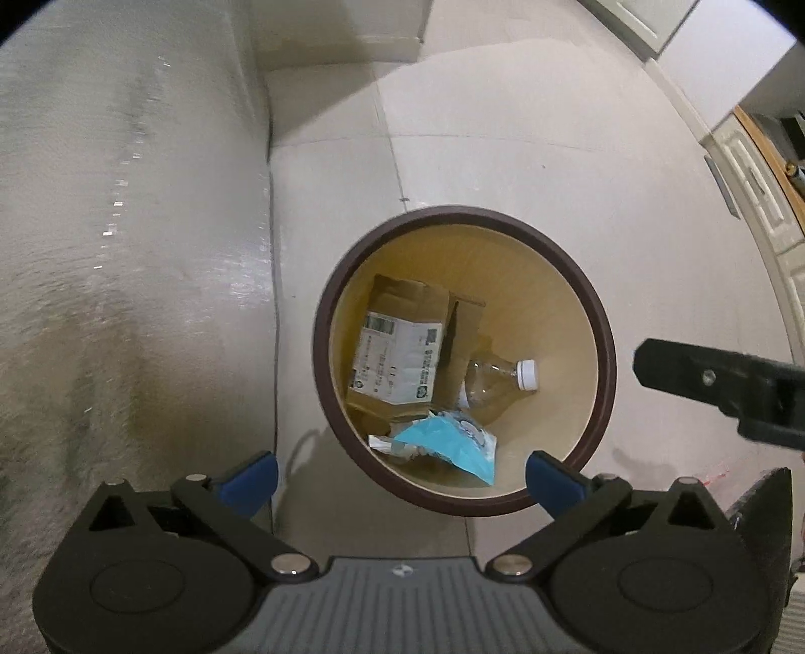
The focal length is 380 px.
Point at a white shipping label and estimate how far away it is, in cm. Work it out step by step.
Position in the image: (395, 361)
Opposite edges: (388, 403), (402, 320)
Apparent size = sqrt((402 - 388)^2 + (403 - 320)^2) = 84 px
Actual size ≈ 7.4 cm
Distance = focal length * actual size / apparent size = 380 * 7.4 / 84 = 33.5 cm
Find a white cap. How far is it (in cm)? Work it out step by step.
Position in the image: (527, 369)
Opposite edges: (527, 359), (527, 390)
Apparent size = 390 - 359 = 31 px
Actual size ≈ 3.2 cm
Distance = focal length * actual size / apparent size = 380 * 3.2 / 31 = 39.2 cm
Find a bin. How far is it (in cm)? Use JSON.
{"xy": [543, 312], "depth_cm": 34.1}
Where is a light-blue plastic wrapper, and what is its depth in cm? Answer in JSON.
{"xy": [451, 436], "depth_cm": 31.4}
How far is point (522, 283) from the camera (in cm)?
33.7
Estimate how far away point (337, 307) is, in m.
0.273
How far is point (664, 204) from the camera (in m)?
0.707
